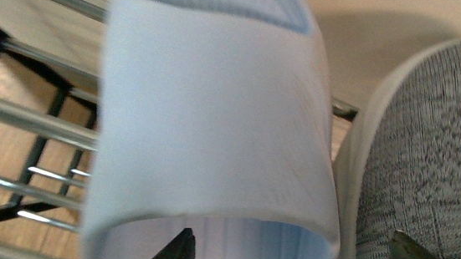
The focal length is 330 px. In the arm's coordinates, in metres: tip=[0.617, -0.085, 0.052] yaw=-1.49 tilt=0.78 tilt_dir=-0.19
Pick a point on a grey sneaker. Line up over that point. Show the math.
Grey sneaker: at (441, 142)
Spot straight below the gripper: (259, 239)
Gap right in the image ≈ 0.057 m
Gap up in the image ≈ 0.036 m
Image right, in the arm's axes = (cos(yaw), sin(yaw)) = (cos(-1.49), sin(-1.49)) = (0.081, -0.997)
Image up, in the arm's axes = (-sin(yaw), cos(yaw)) = (0.997, 0.081)
Move = gap right × image right + gap up × image up = 0.057 × (0.081, -0.997) + 0.036 × (0.997, 0.081) = (0.041, -0.054) m
Target = tip + move = (0.617, -0.085) + (0.041, -0.054) = (0.658, -0.139) m
Distance to move = √(0.041² + (-0.054)²) = 0.068 m
Lined up before the move (within 0.02 m)? 0.068 ≥ 0.02, so no
